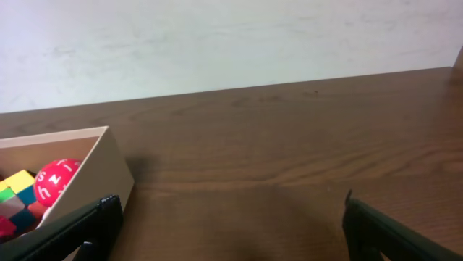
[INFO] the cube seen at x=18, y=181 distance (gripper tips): 35 centimeters.
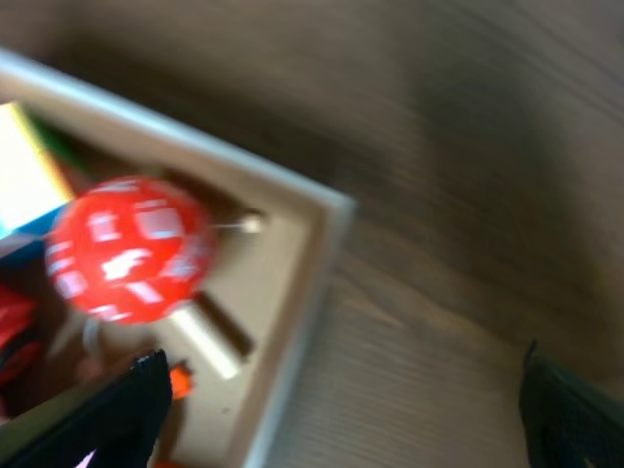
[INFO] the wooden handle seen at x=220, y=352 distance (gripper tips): 15 centimeters.
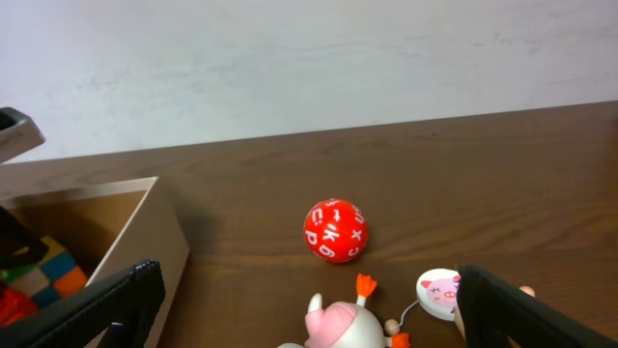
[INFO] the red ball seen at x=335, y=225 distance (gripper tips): 19 centimeters.
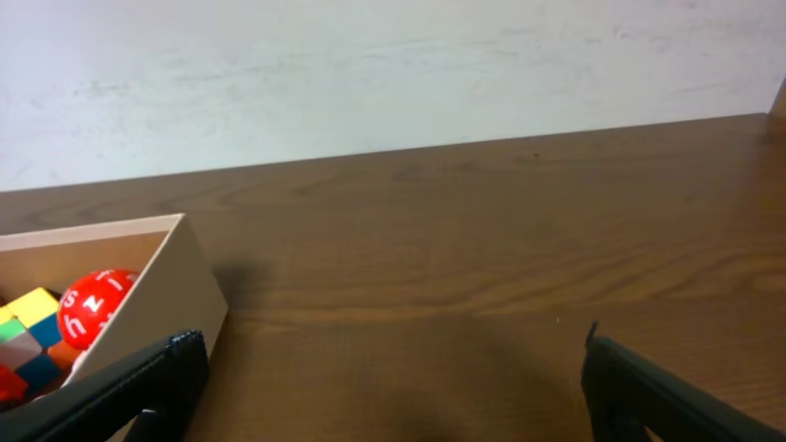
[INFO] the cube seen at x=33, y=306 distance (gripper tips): 35 centimeters.
